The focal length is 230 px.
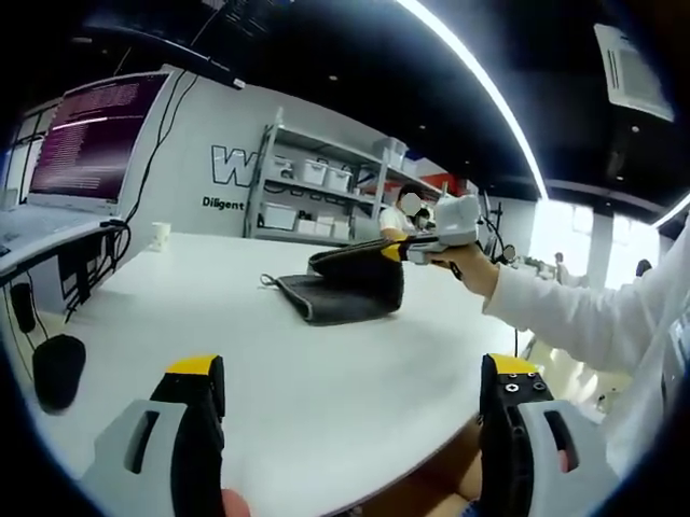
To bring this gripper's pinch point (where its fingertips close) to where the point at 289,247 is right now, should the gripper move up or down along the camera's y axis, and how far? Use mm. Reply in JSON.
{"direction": "up", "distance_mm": 100}

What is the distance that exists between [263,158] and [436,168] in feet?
11.94

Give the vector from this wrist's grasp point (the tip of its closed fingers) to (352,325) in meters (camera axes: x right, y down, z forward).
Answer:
(0.007, 0.066, 0.252)

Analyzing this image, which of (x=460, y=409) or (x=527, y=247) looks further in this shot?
(x=527, y=247)

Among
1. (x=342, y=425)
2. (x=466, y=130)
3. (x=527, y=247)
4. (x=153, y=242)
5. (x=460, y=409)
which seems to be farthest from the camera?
(x=527, y=247)

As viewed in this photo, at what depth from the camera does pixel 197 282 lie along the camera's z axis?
399 mm

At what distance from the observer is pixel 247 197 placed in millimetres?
2505

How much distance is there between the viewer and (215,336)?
0.805ft

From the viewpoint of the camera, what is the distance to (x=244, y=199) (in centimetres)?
248.8

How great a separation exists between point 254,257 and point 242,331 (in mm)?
496

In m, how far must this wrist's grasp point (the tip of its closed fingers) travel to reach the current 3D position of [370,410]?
0.12

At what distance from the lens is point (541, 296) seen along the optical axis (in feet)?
0.85

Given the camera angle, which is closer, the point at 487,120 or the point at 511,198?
the point at 487,120

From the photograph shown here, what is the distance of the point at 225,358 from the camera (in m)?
0.21

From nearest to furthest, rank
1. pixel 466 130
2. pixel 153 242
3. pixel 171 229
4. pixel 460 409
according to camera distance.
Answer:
pixel 460 409, pixel 153 242, pixel 171 229, pixel 466 130

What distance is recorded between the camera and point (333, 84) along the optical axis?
2715 mm

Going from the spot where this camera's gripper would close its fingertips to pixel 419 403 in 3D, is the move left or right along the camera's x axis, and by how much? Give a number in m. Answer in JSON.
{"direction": "right", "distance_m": 0.078}

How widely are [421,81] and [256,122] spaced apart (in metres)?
2.29

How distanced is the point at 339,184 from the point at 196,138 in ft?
6.14

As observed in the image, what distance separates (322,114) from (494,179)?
4525 millimetres

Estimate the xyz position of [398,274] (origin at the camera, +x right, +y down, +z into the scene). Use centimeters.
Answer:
(10.0, 3.4, 45.6)

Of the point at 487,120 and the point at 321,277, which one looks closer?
the point at 321,277

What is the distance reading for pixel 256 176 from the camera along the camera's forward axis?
96.54 inches

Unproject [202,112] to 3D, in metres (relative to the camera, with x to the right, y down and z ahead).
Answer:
(-1.774, -1.745, 1.893)

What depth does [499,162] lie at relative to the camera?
12.747ft

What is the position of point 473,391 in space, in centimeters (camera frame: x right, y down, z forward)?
(15.6, 16.8, 21.7)

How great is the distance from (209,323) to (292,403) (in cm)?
17.8
